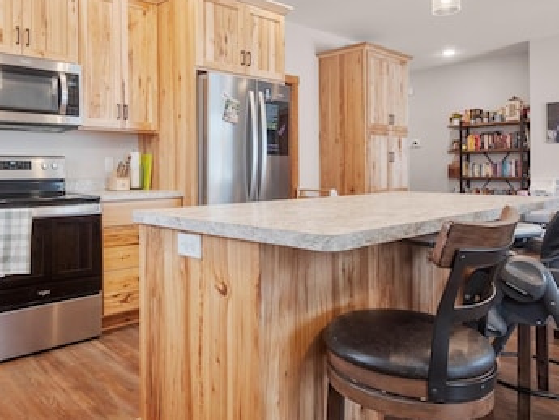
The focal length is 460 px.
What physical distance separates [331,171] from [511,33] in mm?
2925

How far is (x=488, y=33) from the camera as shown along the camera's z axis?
617 centimetres

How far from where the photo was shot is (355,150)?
17.8ft

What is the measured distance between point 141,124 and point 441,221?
8.39 feet

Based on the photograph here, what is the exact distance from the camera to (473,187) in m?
8.02

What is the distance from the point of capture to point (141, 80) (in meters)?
3.35

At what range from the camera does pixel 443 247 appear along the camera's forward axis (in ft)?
3.50

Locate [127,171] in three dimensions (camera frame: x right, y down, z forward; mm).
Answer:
(-1210, -310, 3438)

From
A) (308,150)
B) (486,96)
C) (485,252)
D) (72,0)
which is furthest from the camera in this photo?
(486,96)

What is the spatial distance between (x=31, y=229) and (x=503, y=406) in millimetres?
2491

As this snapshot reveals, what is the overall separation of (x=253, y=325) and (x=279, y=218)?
12.5 inches

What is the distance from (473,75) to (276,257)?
24.8 ft

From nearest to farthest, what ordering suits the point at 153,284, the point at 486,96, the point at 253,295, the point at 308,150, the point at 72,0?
the point at 253,295 < the point at 153,284 < the point at 72,0 < the point at 308,150 < the point at 486,96

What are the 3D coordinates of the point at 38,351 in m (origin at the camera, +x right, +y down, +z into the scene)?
(-1.42, 0.83, 2.55)

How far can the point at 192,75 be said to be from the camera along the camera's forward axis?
323 centimetres

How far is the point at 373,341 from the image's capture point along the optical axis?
4.19 feet

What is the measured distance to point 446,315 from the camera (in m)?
1.12

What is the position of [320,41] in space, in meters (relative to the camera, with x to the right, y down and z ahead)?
(0.47, -2.11, 5.72)

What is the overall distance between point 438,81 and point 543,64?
1859 mm

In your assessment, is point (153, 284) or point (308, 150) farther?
point (308, 150)

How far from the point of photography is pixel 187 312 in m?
1.52

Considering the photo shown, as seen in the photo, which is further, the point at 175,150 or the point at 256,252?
the point at 175,150

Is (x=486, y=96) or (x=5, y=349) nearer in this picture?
(x=5, y=349)
